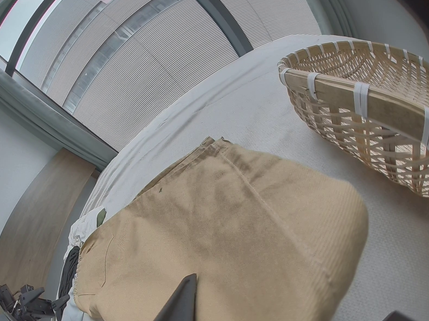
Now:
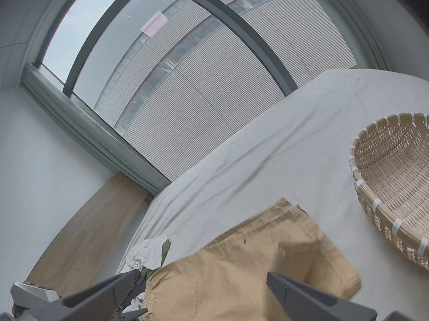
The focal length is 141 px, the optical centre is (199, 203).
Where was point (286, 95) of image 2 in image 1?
[240, 56]
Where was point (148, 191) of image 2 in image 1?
[95, 166]
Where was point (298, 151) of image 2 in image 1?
[235, 93]
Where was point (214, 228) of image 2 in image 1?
[141, 186]
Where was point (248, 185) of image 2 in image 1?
[179, 134]
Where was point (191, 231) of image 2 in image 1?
[123, 194]
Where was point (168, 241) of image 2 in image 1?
[104, 210]
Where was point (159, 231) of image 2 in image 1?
[99, 203]
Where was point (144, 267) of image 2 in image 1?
[83, 242]
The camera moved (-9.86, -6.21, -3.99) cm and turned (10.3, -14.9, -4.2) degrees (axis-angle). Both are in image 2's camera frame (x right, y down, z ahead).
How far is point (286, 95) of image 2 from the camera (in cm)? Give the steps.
Match in image 1: (240, 56)
Lens distortion: too large to triangulate
Depth by eye ≈ 80.5 cm
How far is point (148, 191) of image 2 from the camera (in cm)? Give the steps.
Match in image 1: (95, 166)
Lens distortion: too large to triangulate
Depth by eye ≈ 148.0 cm
